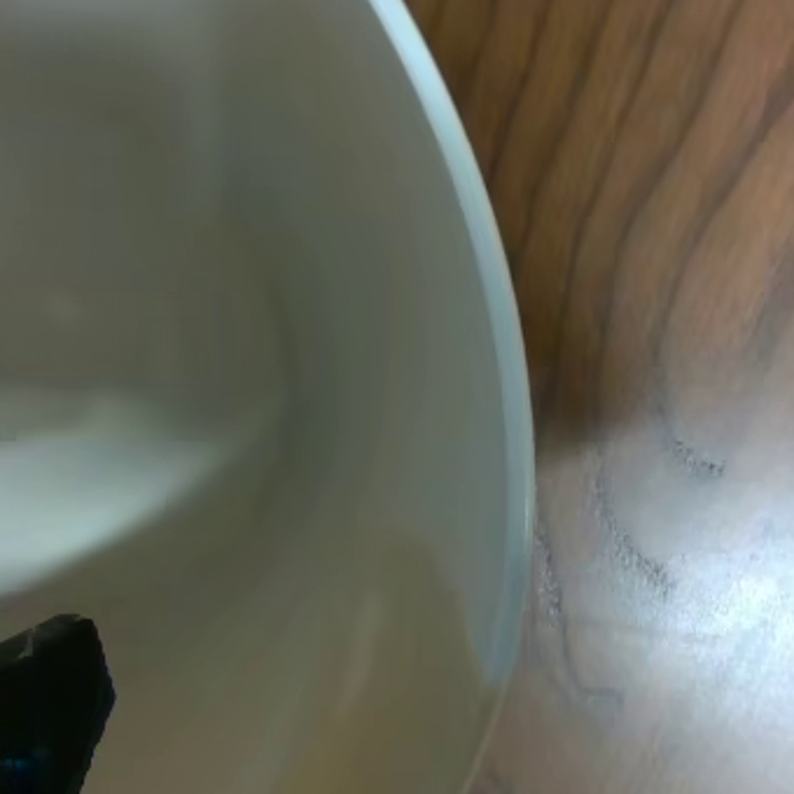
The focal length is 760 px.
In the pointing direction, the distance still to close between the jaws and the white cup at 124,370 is 5.5 centimetres.
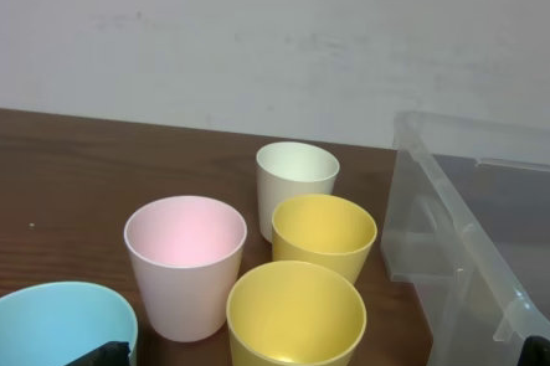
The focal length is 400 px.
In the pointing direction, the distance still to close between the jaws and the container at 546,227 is 32.5 centimetres.
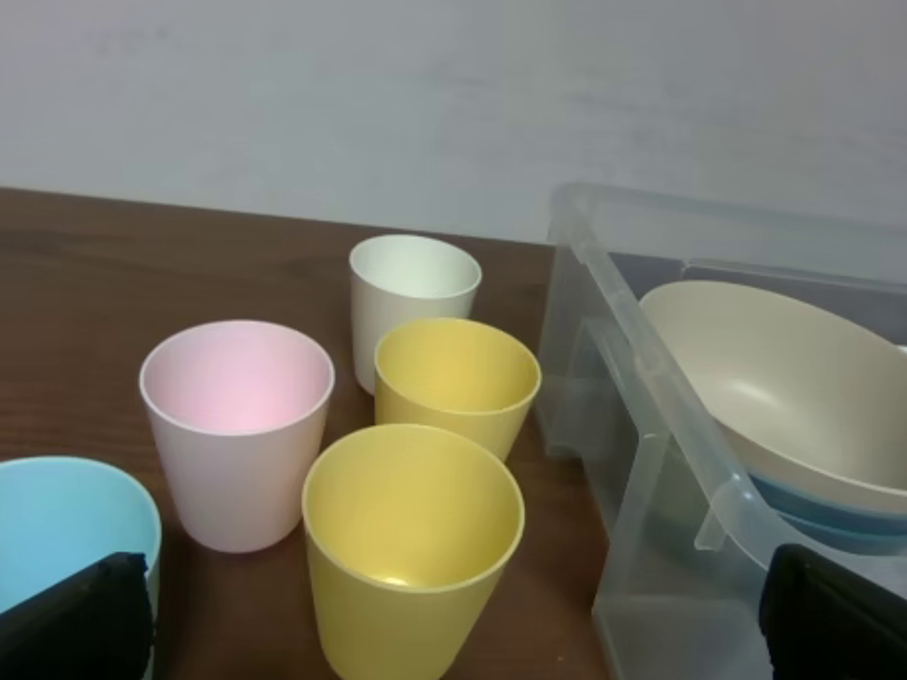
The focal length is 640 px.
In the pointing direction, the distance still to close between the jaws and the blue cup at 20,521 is 9.2 centimetres.
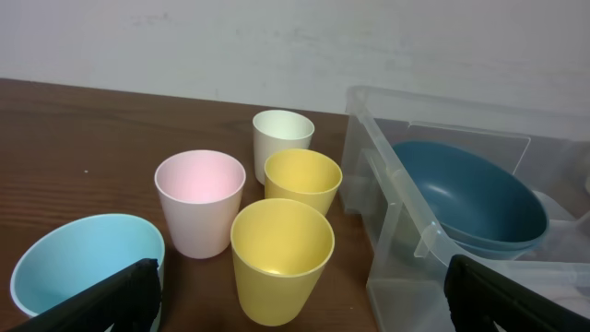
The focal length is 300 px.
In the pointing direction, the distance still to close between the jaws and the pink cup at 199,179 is 18.9 centimetres.
